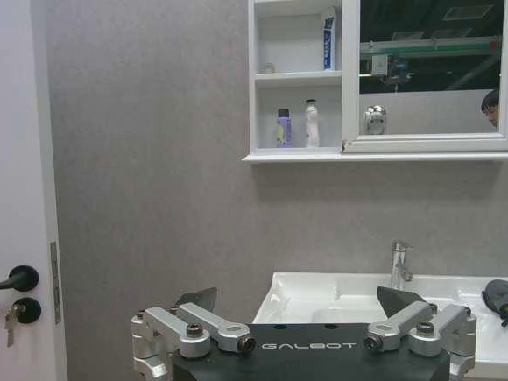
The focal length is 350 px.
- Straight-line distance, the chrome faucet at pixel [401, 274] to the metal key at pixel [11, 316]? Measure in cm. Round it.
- Estimated: 94cm.
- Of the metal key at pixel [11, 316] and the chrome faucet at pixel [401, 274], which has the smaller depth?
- The metal key is closer to the camera.
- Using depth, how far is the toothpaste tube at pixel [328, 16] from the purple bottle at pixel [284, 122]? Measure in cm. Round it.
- Just about 34cm.
